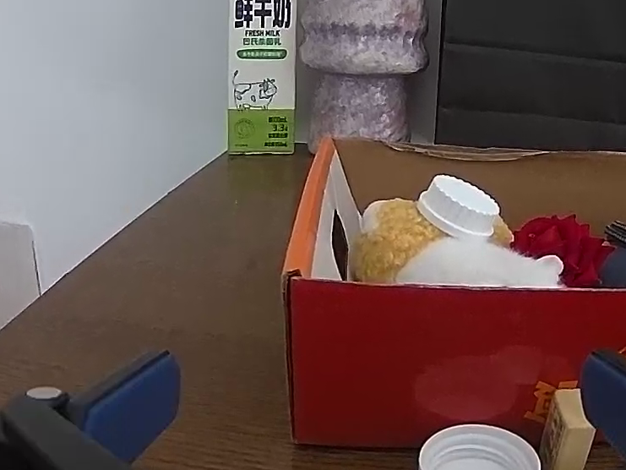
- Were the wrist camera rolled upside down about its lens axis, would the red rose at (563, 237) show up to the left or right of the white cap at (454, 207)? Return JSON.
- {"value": "left"}
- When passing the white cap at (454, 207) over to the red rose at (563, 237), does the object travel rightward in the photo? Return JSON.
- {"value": "yes"}
